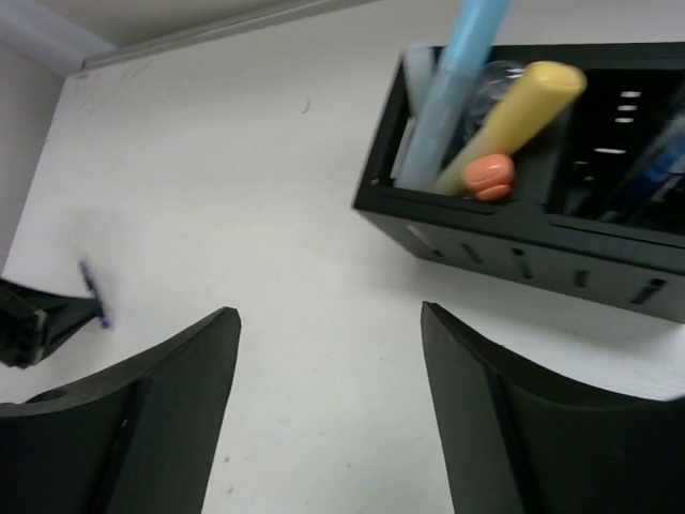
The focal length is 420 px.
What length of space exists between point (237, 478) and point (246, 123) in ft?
1.230

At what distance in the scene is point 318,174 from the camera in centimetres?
42.7

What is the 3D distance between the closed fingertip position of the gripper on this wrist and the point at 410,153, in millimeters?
128

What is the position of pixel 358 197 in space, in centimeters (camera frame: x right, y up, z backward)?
(0.8, 3.6, -24.7)

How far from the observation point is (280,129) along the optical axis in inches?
18.30

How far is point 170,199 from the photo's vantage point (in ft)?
1.712

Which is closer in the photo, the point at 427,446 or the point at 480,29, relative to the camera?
the point at 480,29

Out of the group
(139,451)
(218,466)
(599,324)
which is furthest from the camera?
(218,466)

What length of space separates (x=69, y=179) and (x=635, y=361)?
2.442ft

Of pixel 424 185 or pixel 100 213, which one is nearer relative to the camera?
pixel 424 185

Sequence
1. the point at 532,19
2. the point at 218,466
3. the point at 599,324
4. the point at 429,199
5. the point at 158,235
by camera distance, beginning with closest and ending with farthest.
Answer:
the point at 429,199
the point at 599,324
the point at 532,19
the point at 218,466
the point at 158,235

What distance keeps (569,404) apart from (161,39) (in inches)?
29.08

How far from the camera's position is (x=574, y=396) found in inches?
2.67

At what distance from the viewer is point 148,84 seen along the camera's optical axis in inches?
23.88

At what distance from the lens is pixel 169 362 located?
0.307 ft

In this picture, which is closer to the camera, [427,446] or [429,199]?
[429,199]

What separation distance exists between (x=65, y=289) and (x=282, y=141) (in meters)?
0.380

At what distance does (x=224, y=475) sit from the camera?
0.394 metres

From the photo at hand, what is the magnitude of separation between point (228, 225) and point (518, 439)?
0.435 m

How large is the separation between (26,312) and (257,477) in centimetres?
28.0

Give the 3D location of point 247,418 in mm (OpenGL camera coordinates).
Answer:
(-91, -149, -398)

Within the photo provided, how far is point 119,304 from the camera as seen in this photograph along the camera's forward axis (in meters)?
0.520

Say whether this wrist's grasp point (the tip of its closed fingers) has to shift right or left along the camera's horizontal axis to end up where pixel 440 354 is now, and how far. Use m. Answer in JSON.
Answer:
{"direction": "right", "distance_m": 0.032}

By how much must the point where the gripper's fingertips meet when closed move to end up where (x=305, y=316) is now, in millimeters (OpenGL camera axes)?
(-31, -33, -246)

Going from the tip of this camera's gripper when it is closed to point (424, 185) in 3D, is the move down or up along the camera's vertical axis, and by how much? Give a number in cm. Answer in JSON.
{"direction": "up", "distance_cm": 6.2}

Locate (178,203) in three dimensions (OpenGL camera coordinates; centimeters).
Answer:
(-20.3, 6.8, -51.4)

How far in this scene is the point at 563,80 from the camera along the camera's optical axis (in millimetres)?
167
